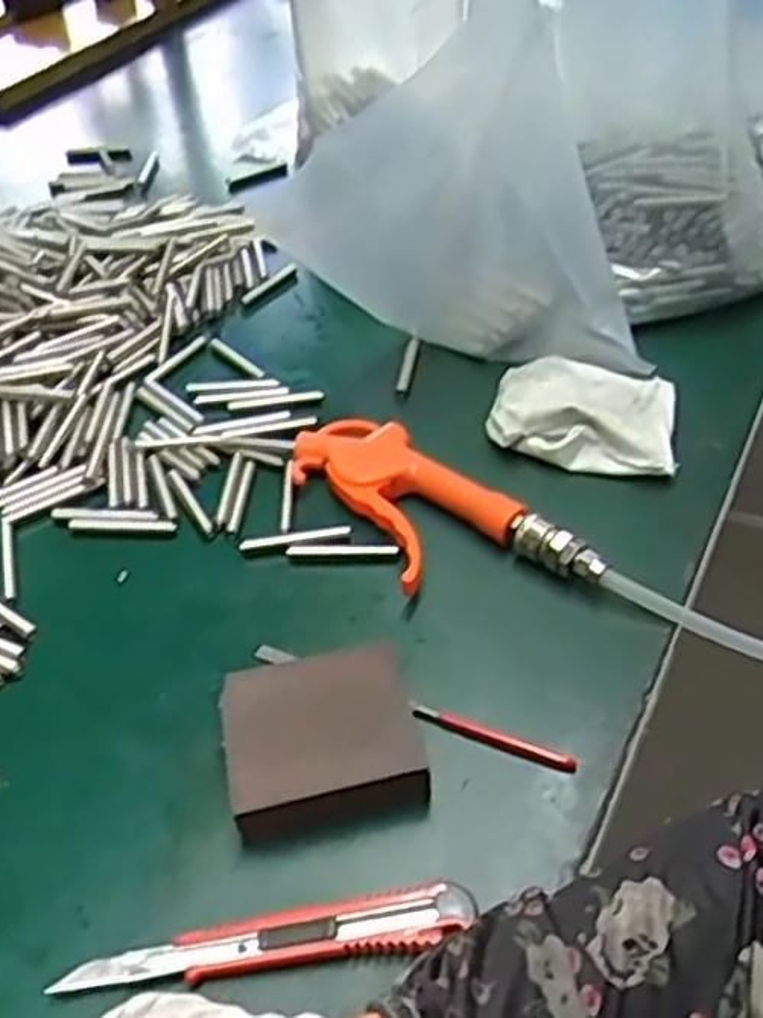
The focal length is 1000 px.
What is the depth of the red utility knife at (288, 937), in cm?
37.4
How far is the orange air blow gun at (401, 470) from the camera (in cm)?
52.3
